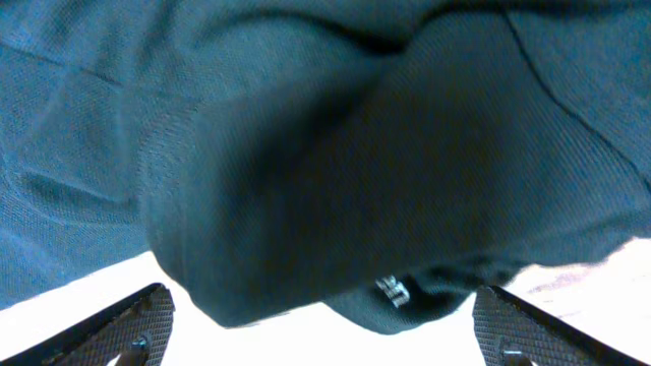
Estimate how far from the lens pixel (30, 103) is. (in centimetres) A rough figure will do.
Its depth is about 11 cm.
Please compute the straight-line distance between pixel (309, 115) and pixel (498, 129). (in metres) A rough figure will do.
The distance is about 0.05 m.
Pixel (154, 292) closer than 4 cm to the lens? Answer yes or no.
no
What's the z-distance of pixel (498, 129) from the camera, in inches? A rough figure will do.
Approximately 3 in.
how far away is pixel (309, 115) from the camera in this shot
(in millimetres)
I'd say 85 mm.
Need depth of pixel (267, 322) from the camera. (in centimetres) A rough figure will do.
Estimated at 14 cm.
